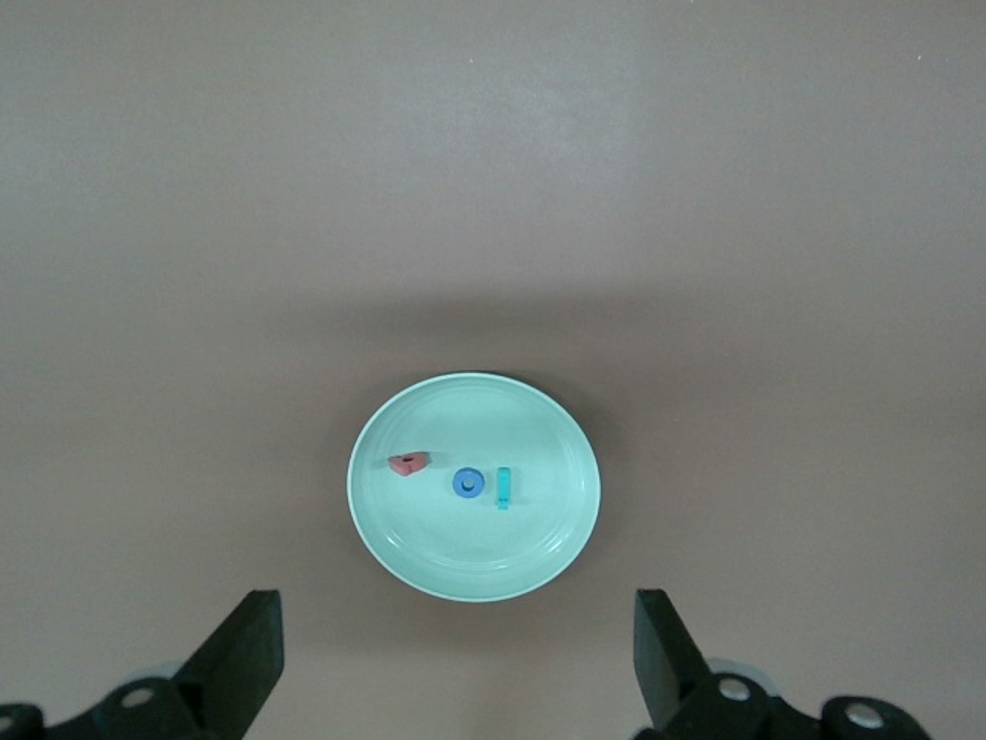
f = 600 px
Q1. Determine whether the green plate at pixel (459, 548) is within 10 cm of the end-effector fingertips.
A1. No.

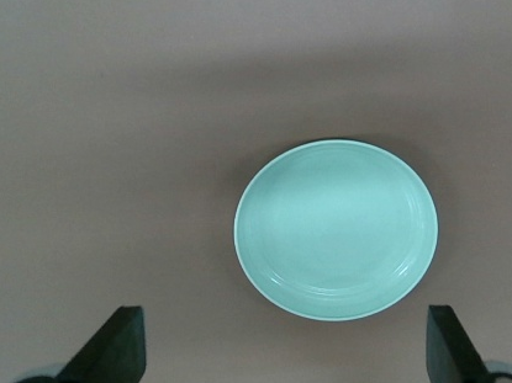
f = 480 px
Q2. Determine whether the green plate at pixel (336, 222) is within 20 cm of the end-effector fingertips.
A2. No.

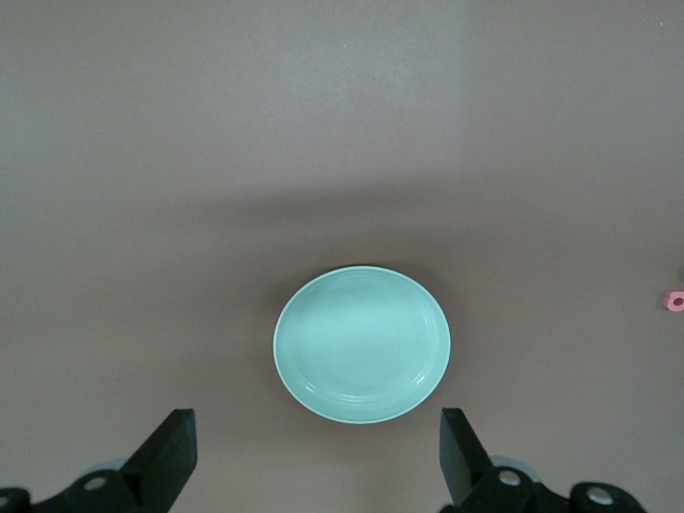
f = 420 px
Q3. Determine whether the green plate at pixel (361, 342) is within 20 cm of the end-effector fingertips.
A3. No.

